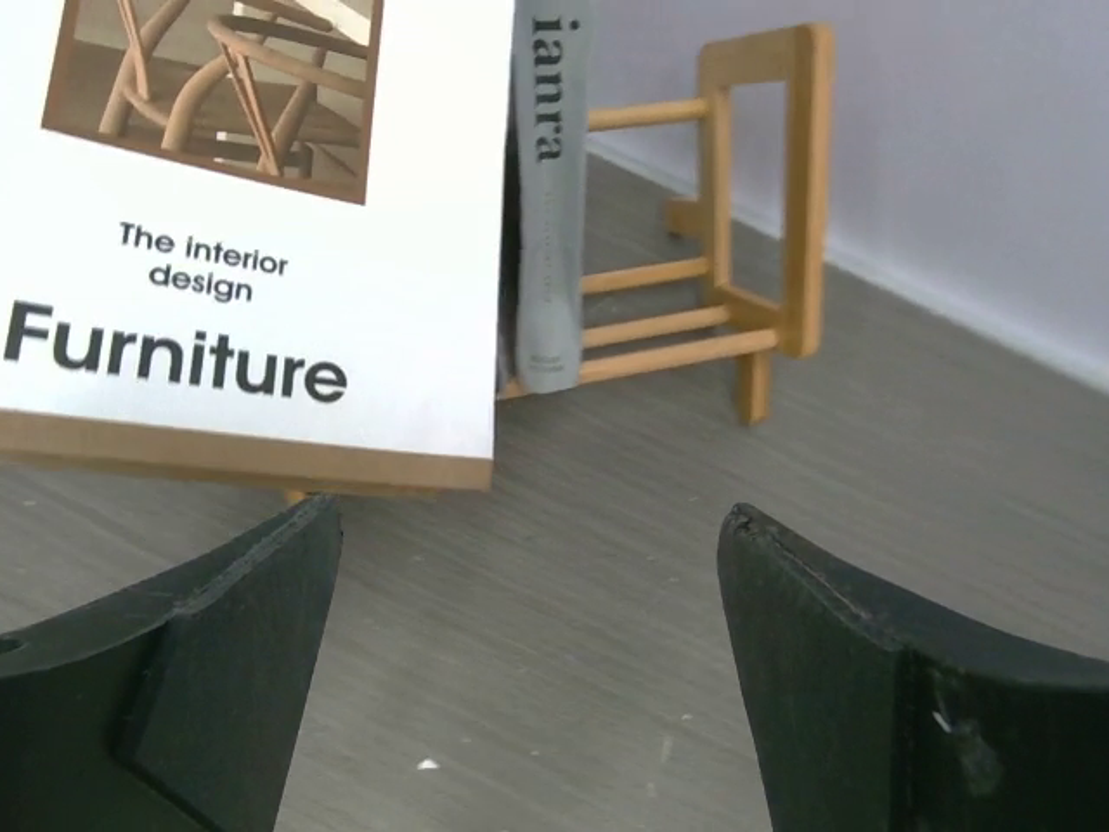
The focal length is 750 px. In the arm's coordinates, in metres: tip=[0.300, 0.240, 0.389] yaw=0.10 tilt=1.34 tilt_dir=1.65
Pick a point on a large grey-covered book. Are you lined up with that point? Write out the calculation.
Large grey-covered book: at (539, 47)
Where the gripper would land if it went straight down: (466, 710)
Offset right in the picture ≈ 0.014 m
Offset up in the picture ≈ 0.258 m
Picture right, in the arm's axes = (cos(yaw), sin(yaw)) = (cos(0.10), sin(0.10)) = (0.995, 0.100)
Picture up, in the arm's axes = (-sin(yaw), cos(yaw)) = (-0.100, 0.995)
Move = offset right × picture right + offset up × picture up = 0.014 × (0.995, 0.100) + 0.258 × (-0.100, 0.995) = (-0.012, 0.258) m
Goal = tip + move = (0.300, 0.240) + (-0.012, 0.258) = (0.288, 0.498) m
Distance to move = √((-0.012)² + 0.258²) = 0.258 m
Lined up (within 0.02 m)? 0.258 ≥ 0.02, so no
